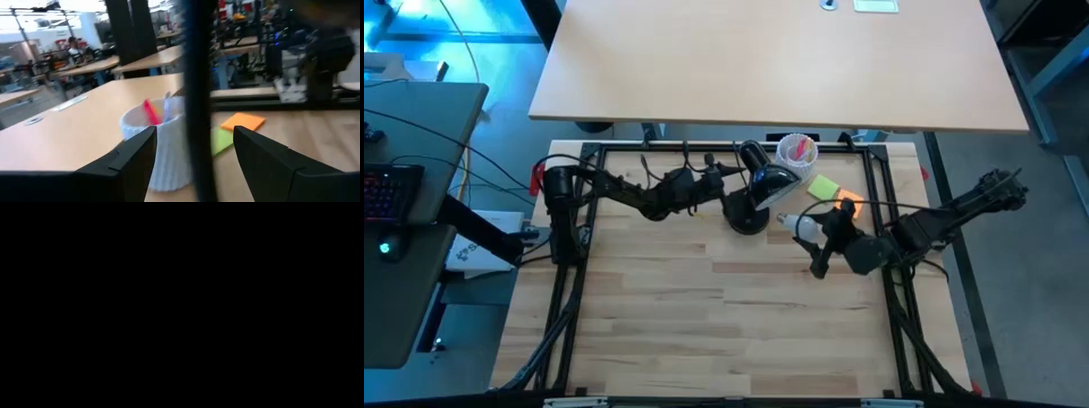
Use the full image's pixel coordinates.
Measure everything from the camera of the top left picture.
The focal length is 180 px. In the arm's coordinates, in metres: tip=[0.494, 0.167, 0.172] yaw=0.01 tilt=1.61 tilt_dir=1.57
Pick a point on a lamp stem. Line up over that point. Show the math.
Lamp stem: pixel (197, 101)
Spot straight below the gripper: (198, 134)
Gap right in the picture ≈ 0.003 m
Gap up in the picture ≈ -0.005 m, ignoring height (the point only appears above the landing spot because of the viewpoint)
Picture right, in the arm's axes = (cos(yaw), sin(yaw)) = (cos(0.01), sin(0.01)) = (1.000, 0.010)
Picture up, in the arm's axes = (-sin(yaw), cos(yaw)) = (-0.010, 1.000)
Move = gap right × picture right + gap up × picture up = 0.003 × (1.000, 0.010) + (-0.005) × (-0.010, 1.000) = (0.003, -0.005) m
Target = tip + move = (0.494, 0.167) + (0.003, -0.005) = (0.497, 0.162) m
Distance to move = √(0.003² + (-0.005)²) = 0.006 m
Lined up to begin with (within 0.02 m)? 0.006 < 0.02, so yes
